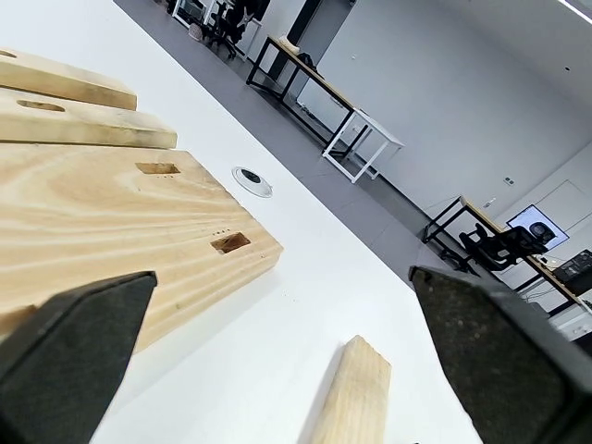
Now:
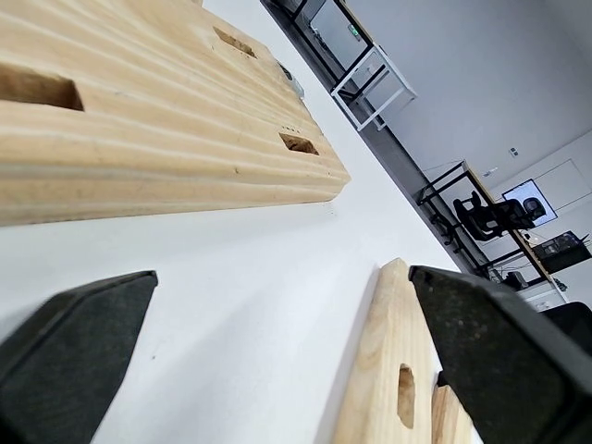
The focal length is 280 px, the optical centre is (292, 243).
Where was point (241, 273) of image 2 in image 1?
[196, 382]
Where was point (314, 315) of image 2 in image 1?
[267, 410]
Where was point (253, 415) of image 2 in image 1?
out of view
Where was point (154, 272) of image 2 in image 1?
on the gripper
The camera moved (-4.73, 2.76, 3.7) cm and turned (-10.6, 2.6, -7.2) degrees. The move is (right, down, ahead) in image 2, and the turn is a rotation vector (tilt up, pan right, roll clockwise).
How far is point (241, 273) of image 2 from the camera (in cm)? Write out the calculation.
In image 1: (196, 382)
Lens distortion: small
Corrected for the turn = (196, 382) rotated by (10.6, -2.6, 7.2) degrees = (176, 311)
Parallax in x = 176 - 241 = -65 px
Pixels from centre = 176 - 292 = -116 px
Depth = (focal length * move right - pixels from centre * move ahead) / parallax = (280 * (-4.73) - (-116) * 3.7) / (-65) = (-1324.4 - (-429.2)) / (-65) = -895.2 / (-65) = 13.8 cm
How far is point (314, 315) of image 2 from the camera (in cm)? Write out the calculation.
In image 1: (267, 410)
Lens distortion: small
Corrected for the turn = (267, 410) rotated by (10.6, -2.6, 7.2) degrees = (241, 342)
Parallax in x = 241 - 314 = -73 px
Pixels from centre = 241 - 292 = -51 px
Depth = (focal length * move right - pixels from centre * move ahead) / parallax = (280 * (-4.73) - (-51) * 3.7) / (-73) = (-1324.4 - (-188.7)) / (-73) = -1135.7 / (-73) = 15.6 cm
